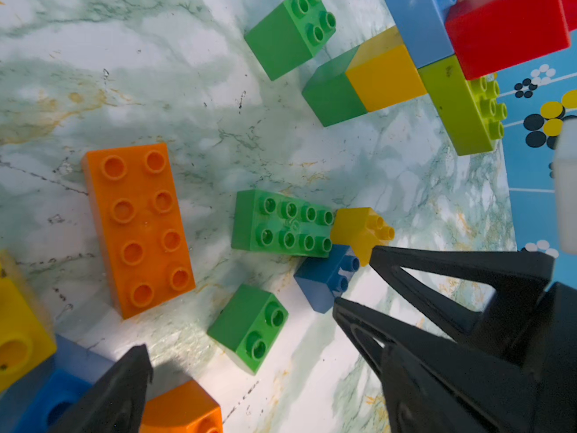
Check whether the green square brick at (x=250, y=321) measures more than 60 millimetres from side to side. No
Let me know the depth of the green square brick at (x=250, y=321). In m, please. Around 0.145 metres
